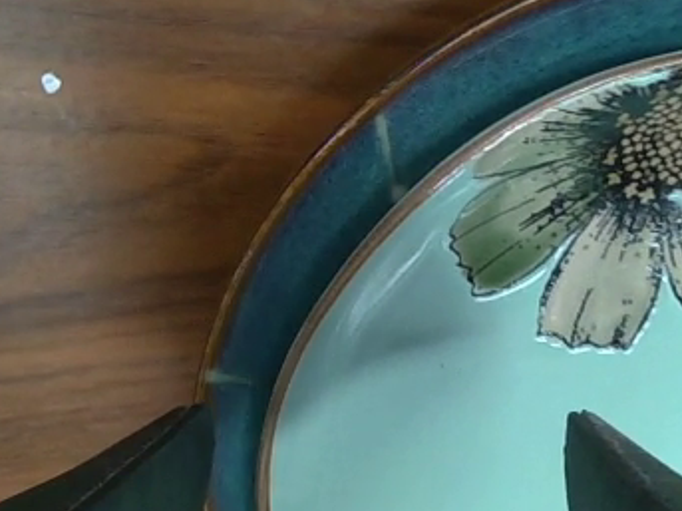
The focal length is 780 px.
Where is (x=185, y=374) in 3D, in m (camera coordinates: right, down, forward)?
(-0.037, 0.029, 0.189)

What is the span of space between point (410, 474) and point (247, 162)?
8.2cm

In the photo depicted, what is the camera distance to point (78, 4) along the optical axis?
15.1 cm

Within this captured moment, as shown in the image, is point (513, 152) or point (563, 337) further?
point (563, 337)

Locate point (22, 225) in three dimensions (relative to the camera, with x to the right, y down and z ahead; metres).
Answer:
(-0.065, -0.006, 0.168)

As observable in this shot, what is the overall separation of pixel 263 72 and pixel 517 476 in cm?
11.5

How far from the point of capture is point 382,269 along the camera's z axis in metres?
0.15

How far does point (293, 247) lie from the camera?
0.14 meters

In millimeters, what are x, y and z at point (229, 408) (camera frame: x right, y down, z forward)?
(-22, 31, 156)

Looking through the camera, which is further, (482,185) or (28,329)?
(28,329)

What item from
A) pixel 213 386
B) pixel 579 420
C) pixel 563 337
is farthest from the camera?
pixel 563 337

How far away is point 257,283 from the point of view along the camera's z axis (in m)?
0.15

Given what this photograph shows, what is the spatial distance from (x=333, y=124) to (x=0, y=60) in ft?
0.21

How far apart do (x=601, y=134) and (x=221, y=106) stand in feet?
0.25

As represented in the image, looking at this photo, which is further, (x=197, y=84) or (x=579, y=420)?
(x=197, y=84)

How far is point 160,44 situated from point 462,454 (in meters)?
0.11

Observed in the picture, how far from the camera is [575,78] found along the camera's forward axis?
0.14 m

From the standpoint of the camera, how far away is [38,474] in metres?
0.20

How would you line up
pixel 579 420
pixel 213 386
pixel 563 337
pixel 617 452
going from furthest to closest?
pixel 563 337 > pixel 213 386 > pixel 579 420 > pixel 617 452

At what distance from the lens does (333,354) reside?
156 mm

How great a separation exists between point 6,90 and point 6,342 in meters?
0.06

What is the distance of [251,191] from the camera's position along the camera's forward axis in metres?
0.17

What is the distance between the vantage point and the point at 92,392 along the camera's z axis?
18.7 centimetres
